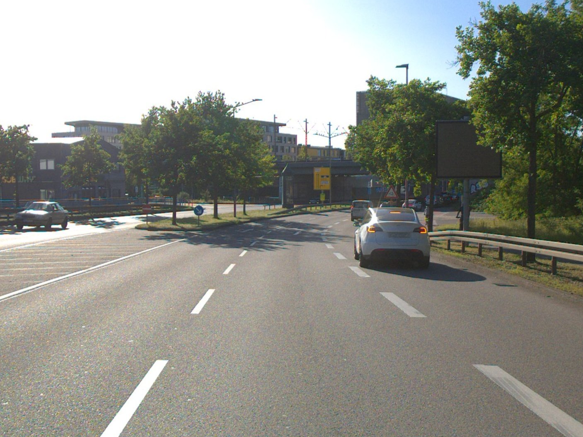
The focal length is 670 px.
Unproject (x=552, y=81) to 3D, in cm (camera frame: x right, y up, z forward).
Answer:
(596, 298, 1522)

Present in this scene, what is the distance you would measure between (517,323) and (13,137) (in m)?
38.3

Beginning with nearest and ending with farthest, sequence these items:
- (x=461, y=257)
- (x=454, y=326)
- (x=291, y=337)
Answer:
(x=291, y=337) → (x=454, y=326) → (x=461, y=257)

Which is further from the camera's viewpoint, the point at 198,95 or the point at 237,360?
the point at 198,95

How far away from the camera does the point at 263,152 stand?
2517 inches

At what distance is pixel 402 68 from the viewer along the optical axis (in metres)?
34.7

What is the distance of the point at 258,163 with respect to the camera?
54.2 m

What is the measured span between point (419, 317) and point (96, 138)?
4816 cm

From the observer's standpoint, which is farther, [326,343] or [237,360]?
[326,343]

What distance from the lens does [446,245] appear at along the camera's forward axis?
90.1 feet

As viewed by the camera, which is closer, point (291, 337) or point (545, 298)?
point (291, 337)

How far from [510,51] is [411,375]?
12376mm

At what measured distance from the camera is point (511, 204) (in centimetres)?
4468

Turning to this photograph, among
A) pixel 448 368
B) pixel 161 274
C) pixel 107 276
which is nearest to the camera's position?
pixel 448 368

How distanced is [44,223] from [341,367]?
31.6m

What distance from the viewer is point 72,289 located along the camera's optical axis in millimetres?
12476

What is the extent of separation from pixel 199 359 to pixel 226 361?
28 centimetres

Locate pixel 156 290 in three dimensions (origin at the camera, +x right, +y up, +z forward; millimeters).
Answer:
(-2530, -1289, 12558)

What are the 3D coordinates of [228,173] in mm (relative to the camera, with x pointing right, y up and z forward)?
(-4852, 3329, 51640)

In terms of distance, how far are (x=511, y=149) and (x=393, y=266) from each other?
4.44m

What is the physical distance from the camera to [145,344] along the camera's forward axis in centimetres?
765

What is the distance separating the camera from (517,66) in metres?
17.4

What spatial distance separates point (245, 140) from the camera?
52.0 metres
